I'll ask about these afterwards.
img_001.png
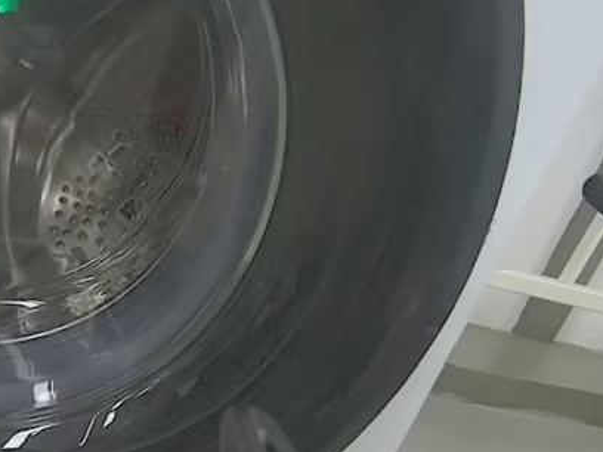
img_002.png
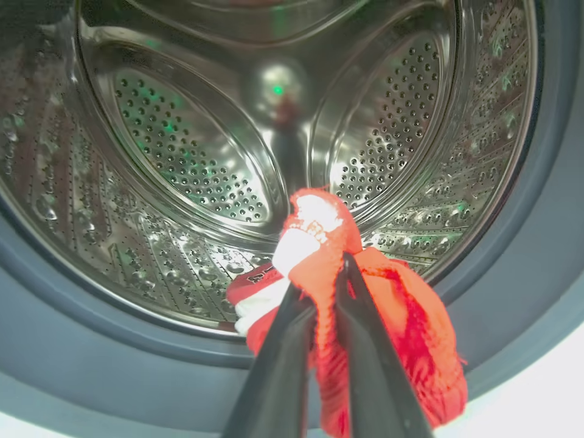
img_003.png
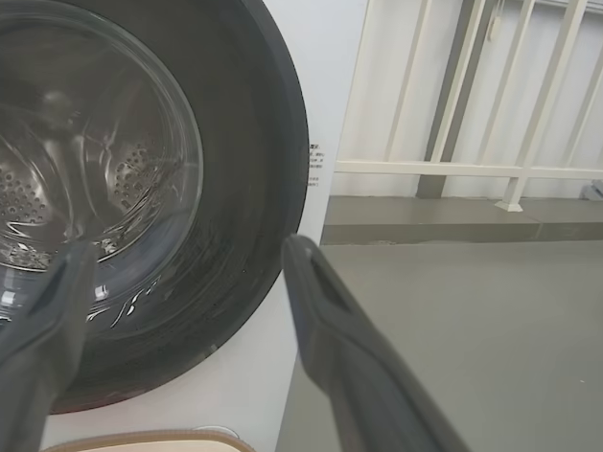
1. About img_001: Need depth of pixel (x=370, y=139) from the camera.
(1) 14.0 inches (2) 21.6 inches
1
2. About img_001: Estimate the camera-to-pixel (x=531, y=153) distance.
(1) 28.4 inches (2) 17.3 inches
2
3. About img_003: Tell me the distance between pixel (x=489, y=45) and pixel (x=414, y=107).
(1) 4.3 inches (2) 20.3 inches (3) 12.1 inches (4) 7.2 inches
3
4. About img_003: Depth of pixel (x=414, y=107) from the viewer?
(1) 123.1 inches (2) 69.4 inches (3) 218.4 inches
2
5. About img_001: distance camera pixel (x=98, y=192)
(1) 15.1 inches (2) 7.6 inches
1
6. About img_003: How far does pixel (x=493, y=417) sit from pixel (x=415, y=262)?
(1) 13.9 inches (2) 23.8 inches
2
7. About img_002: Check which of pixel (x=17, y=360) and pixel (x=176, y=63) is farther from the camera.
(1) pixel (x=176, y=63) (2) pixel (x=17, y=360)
1
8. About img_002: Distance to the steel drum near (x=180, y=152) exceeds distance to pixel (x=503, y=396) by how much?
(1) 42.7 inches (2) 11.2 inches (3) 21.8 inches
2
